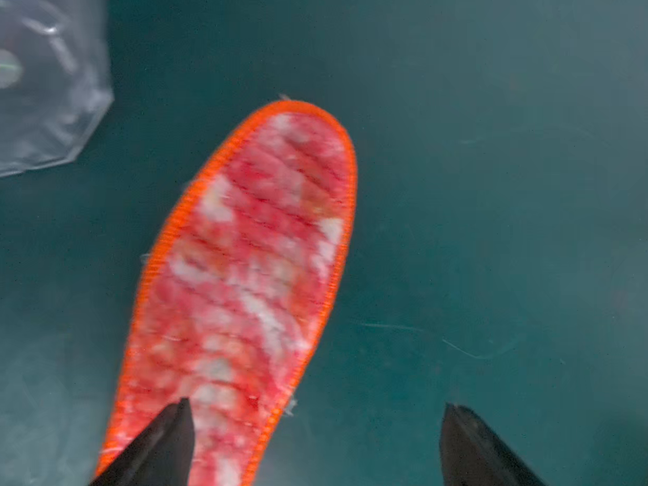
<question>What does the arm have to do, in the gripper's frame, to bring its fingertips to the red white-speckled fabric insole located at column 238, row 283? Reply in plain English.</question>
<answer>31 mm left, 9 mm up and 49 mm forward.</answer>
